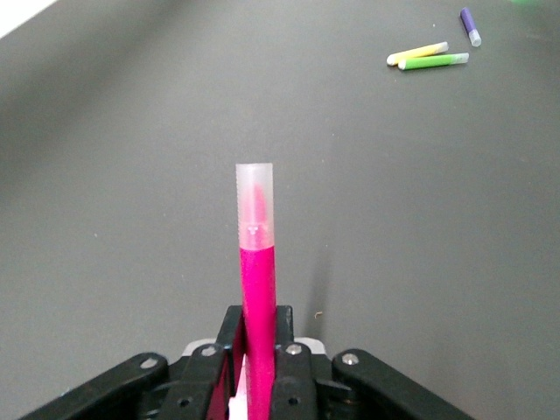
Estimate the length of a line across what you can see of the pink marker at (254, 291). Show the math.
Real size ≈ 1.4 cm
Opposite edges: (242, 292), (275, 291)
Apparent size = sqrt((275 - 242)^2 + (292 - 291)^2) = 33 px
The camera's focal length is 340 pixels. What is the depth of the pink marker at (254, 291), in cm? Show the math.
Distance = focal length * real size / apparent size = 340 * 1.4 / 33 = 14.4 cm
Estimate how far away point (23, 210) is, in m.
0.340
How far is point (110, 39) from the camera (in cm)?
53.7
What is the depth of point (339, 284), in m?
0.317
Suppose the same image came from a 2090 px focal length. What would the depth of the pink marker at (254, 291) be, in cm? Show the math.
Distance = focal length * real size / apparent size = 2090 * 1.4 / 33 = 88.7 cm
